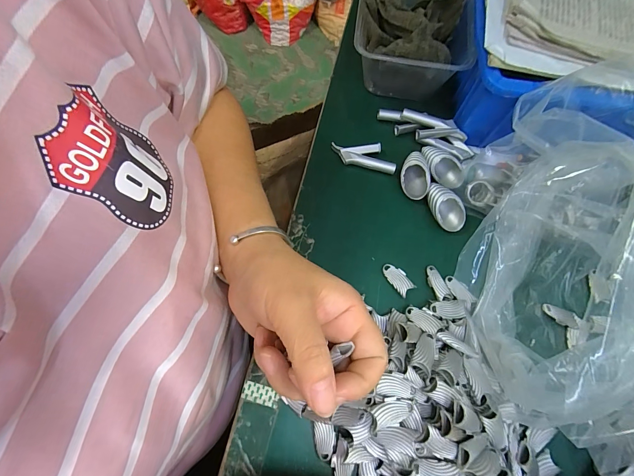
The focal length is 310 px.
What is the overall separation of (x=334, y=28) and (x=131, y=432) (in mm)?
1599

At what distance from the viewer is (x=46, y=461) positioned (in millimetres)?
145

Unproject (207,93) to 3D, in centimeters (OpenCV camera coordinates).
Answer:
(-8.7, -11.3, 24.2)

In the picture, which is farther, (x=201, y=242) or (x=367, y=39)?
(x=367, y=39)

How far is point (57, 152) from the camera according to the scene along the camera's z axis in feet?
0.40

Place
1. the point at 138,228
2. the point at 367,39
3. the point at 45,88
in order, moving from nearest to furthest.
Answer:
the point at 45,88
the point at 138,228
the point at 367,39

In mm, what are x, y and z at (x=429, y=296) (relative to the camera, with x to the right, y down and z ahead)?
(94, 49, 259)

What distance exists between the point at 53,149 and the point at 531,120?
27.8 centimetres

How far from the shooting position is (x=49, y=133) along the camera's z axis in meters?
0.12

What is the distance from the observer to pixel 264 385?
235 millimetres

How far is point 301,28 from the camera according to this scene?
54.46 inches

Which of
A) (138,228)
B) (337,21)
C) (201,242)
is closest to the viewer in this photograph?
(138,228)

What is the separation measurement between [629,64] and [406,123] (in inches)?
6.36

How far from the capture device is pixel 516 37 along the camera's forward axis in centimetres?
22.9

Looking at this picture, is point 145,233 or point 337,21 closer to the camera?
point 145,233

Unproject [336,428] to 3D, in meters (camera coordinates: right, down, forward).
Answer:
(0.014, 0.139, 0.225)

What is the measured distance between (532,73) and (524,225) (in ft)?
0.38

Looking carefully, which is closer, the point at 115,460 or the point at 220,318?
the point at 115,460

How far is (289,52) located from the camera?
1.37 metres

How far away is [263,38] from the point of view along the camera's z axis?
4.645 ft

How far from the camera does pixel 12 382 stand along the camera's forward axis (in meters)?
0.13

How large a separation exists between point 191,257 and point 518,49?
277 mm

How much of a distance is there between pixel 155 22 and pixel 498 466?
1.085ft
